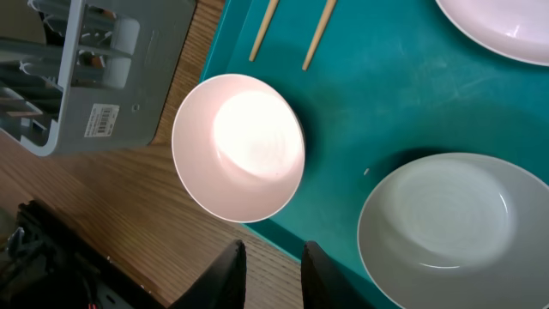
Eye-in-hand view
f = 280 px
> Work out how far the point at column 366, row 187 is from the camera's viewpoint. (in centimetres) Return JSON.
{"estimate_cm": 23.5}
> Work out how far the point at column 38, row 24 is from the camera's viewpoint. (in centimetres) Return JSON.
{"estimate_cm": 29.0}
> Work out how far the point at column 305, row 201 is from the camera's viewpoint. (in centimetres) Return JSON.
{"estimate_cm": 25.8}
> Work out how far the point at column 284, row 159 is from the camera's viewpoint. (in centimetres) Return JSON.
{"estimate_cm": 25.5}
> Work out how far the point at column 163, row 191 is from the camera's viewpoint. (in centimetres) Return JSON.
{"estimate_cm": 32.4}
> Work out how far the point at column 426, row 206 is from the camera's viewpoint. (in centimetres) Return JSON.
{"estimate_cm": 21.7}
